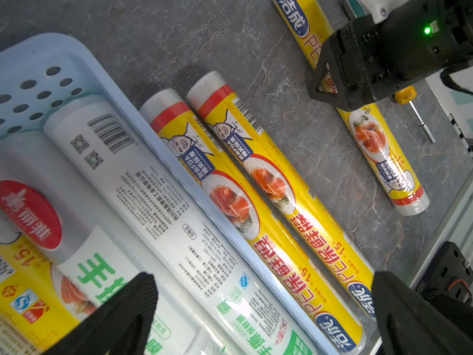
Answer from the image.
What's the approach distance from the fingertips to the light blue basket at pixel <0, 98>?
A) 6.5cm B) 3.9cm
A) 6.5cm
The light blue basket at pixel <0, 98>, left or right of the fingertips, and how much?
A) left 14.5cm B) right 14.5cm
A) left 14.5cm
